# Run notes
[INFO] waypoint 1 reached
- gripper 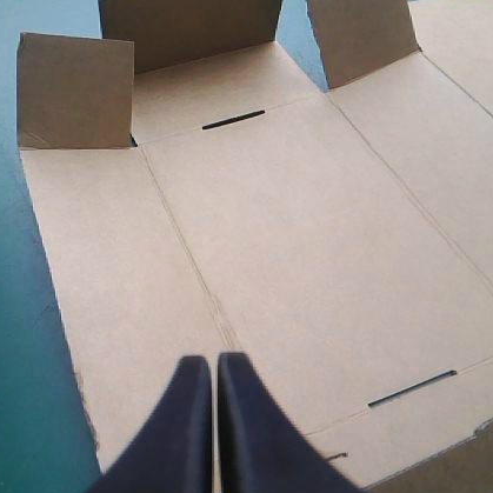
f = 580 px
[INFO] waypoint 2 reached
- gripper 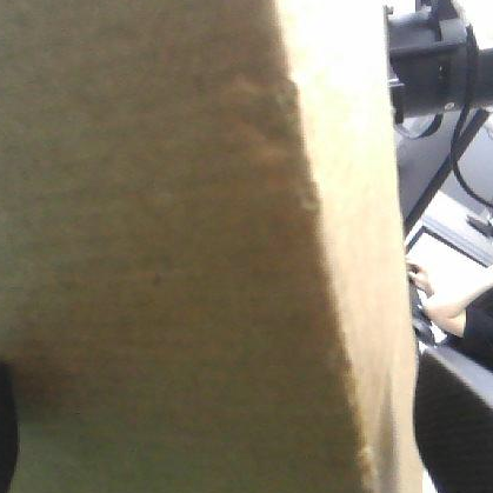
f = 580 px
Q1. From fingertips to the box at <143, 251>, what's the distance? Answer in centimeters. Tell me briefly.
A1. approx 4.1 centimetres

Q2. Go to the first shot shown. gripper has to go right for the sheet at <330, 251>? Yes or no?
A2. Yes

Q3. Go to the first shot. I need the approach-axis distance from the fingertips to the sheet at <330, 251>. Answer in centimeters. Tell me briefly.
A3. Estimated 28.5 centimetres.

